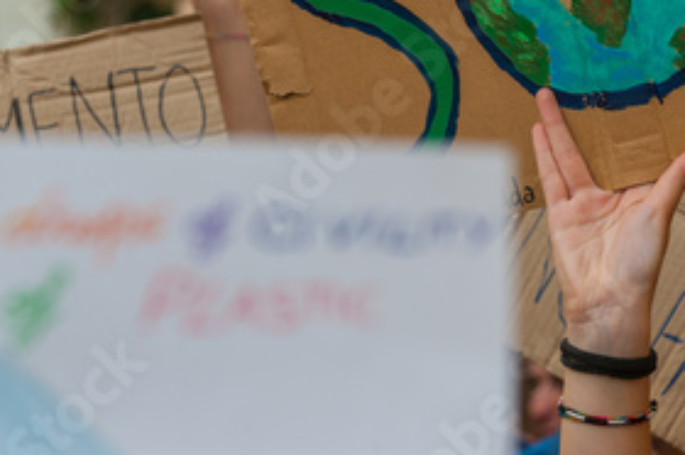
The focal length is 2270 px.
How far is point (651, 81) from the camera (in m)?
1.694
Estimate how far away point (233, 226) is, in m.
1.501
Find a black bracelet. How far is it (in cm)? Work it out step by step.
Location: (607, 363)
Endpoints: (563, 358), (654, 370)
Apparent span = √((654 - 563)² + (370 - 358)²) = 92 px
Real span ≈ 6.5 cm
Distance = focal length · real span / apparent span = 2270 · 6.5 / 92 = 160.4 cm
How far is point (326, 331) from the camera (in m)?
1.490
